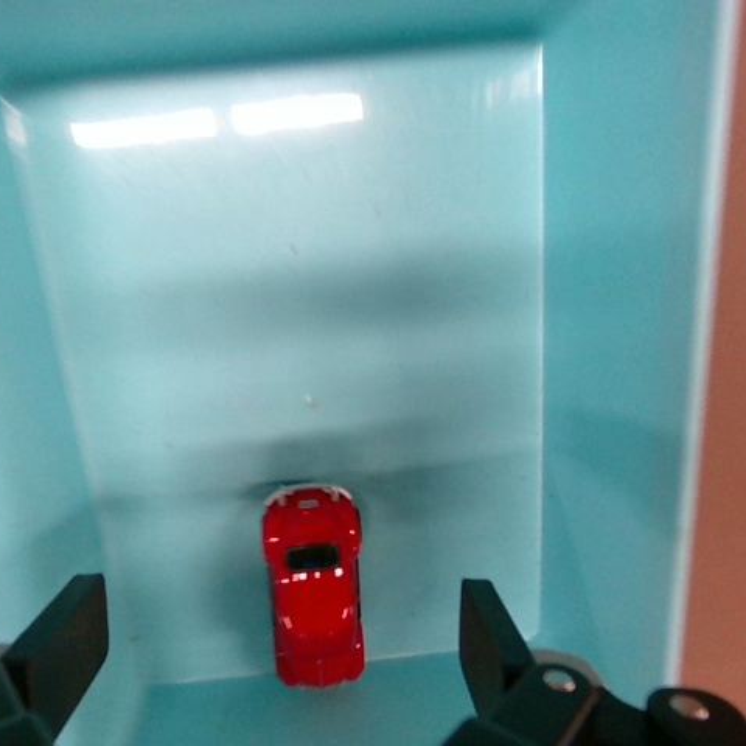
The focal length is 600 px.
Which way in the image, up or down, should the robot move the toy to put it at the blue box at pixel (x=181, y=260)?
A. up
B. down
A.
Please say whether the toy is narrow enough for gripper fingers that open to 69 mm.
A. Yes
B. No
A.
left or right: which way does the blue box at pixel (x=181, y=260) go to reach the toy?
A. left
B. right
B.
